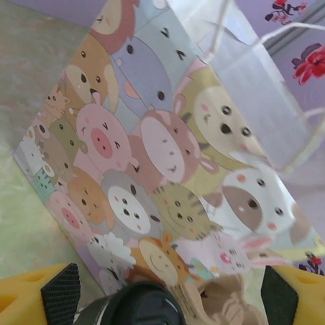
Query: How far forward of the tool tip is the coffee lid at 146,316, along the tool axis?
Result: 3.0 inches
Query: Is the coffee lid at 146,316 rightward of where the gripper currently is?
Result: no
